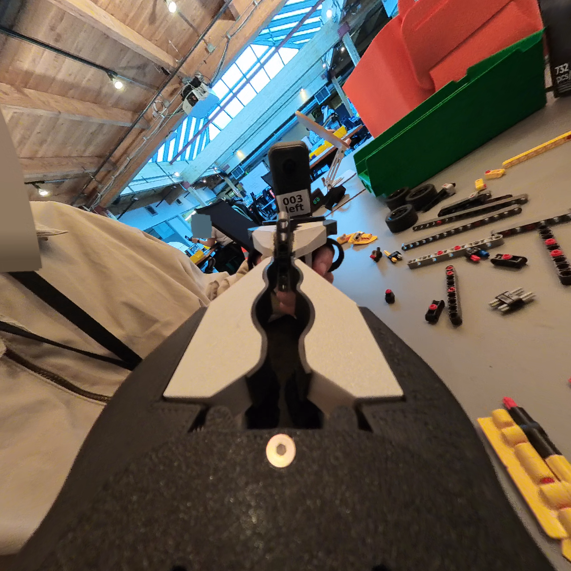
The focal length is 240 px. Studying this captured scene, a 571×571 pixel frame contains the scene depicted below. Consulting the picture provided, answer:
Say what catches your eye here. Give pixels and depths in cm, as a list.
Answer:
- yellow assembly [531, 469]: 11.0 cm
- green bin [448, 142]: 42.4 cm

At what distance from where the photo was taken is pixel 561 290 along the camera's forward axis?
0.166m

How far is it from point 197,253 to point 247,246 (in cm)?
244.3

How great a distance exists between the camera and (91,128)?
3.865 m

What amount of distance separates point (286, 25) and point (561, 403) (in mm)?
7242

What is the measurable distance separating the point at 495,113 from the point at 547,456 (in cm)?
51.6

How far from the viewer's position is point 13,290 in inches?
9.25

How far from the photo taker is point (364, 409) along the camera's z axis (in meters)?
0.061

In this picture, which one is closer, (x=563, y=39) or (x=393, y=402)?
(x=393, y=402)

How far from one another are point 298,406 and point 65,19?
4.380 meters

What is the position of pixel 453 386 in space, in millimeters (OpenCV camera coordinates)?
(114, 68, 162)

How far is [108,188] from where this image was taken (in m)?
4.974

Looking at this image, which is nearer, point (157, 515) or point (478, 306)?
point (157, 515)

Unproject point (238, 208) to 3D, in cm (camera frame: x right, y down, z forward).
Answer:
(-67.8, -110.9, 346.9)

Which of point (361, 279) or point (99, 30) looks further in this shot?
point (99, 30)

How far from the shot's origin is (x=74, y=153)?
13.323 ft

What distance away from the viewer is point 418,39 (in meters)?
0.510

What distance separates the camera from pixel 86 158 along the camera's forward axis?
4.336 m
